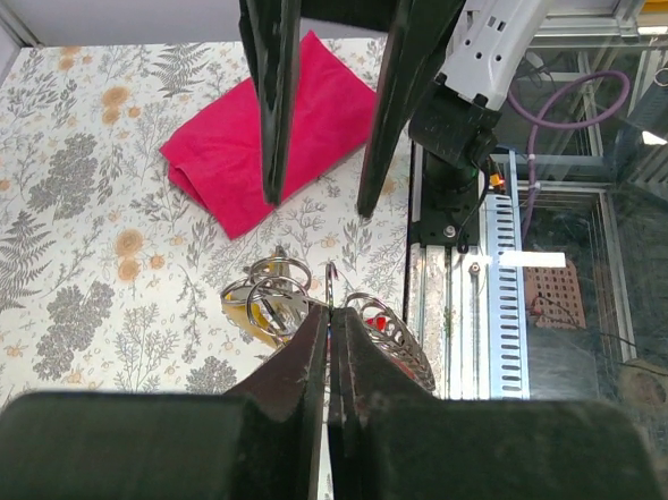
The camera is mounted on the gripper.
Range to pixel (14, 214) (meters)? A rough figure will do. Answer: Approximately 0.64 m.
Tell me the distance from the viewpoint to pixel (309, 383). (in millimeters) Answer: Approximately 81 mm.
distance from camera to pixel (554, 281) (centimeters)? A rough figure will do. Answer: Approximately 50 cm.
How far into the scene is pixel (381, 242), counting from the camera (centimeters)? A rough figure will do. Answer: Approximately 54 cm.
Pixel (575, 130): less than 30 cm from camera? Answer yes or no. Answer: No.
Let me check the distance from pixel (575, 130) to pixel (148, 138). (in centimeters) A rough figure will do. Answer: Approximately 61 cm.
